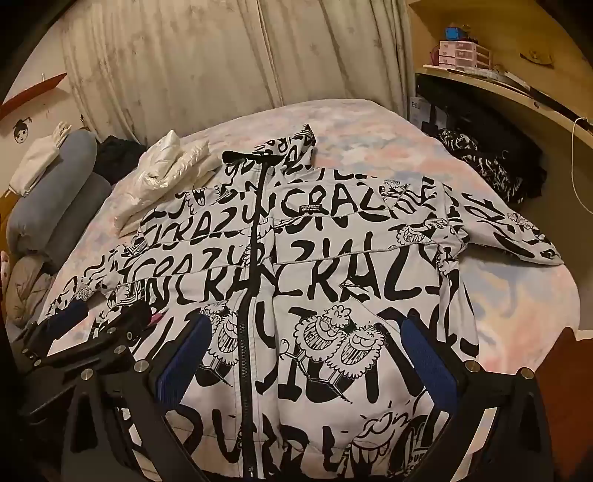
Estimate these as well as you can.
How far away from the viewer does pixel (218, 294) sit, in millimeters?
Roughly 354 mm.

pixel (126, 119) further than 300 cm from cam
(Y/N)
N

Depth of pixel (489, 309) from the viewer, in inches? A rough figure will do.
Approximately 11 in.

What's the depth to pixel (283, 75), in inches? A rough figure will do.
Close to 51 in.

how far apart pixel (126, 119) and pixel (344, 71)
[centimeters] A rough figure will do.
About 195 cm, straight-line.

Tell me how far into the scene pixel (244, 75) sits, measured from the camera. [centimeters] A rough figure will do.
Maybe 128 cm.

